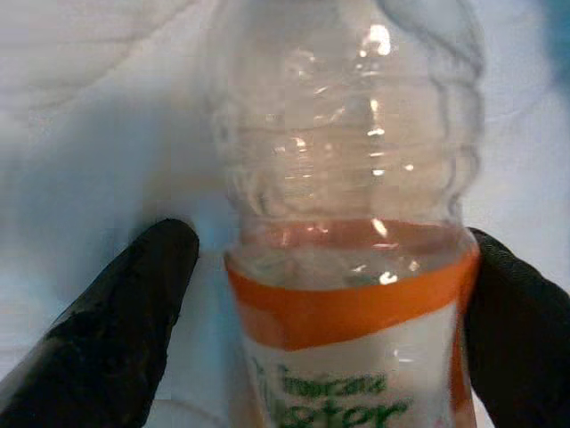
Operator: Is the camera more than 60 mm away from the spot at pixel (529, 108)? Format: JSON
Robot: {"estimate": true}
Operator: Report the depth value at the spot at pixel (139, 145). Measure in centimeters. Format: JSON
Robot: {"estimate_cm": 9.3}
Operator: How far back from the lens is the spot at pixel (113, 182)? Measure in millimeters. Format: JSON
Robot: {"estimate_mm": 93}
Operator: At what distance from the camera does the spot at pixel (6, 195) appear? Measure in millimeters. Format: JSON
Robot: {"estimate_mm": 89}
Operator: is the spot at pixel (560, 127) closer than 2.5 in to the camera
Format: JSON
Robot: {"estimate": false}
